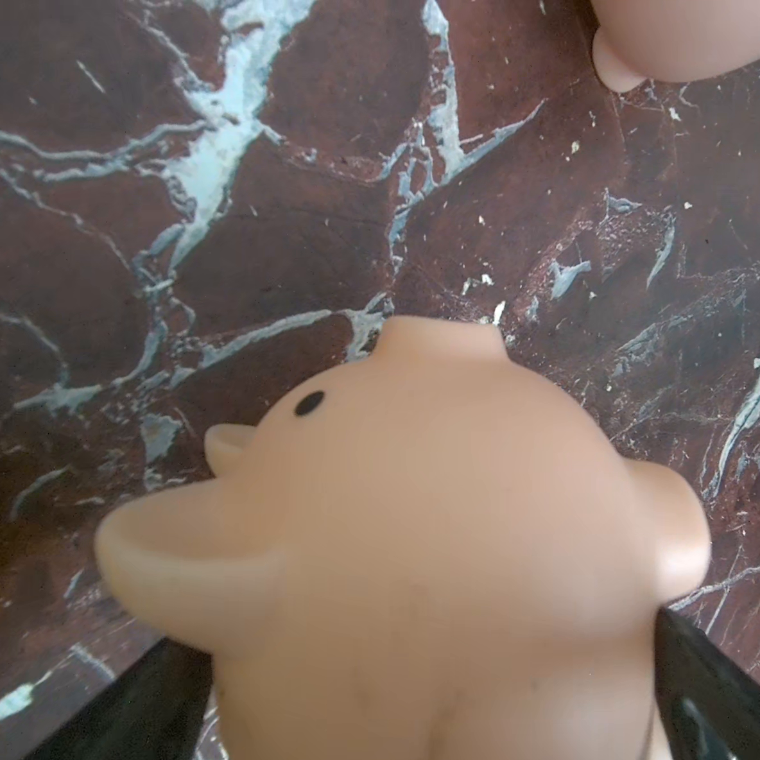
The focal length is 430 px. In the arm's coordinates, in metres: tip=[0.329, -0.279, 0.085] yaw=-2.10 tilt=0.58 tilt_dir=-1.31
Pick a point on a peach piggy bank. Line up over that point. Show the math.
Peach piggy bank: at (423, 560)
Spot straight below the gripper: (428, 627)
Error right in the image: about -0.012 m
Error up in the image: about 0.027 m
Image right, in the arm's axes = (cos(yaw), sin(yaw)) = (cos(-2.10), sin(-2.10)) = (-0.505, -0.863)
Image up, in the arm's axes = (-sin(yaw), cos(yaw)) = (0.863, -0.505)
Move = error right * image right + error up * image up = -0.012 * (-0.505, -0.863) + 0.027 * (0.863, -0.505) = (0.029, -0.003) m
Goal = tip + move = (0.329, -0.279) + (0.029, -0.003) = (0.358, -0.282) m
Length of the move = sqrt(0.029^2 + (-0.003)^2) = 0.029 m
Lined up before moving (within 0.02 m)? 0.029 >= 0.02, so no
